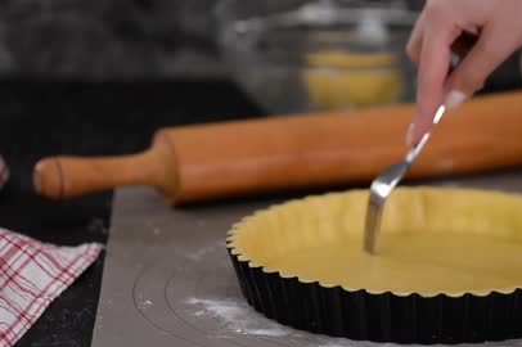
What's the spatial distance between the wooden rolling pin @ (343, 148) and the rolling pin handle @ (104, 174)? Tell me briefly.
Around 0.17 meters.
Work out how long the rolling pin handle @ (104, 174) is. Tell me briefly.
Around 0.10 meters, longest side.
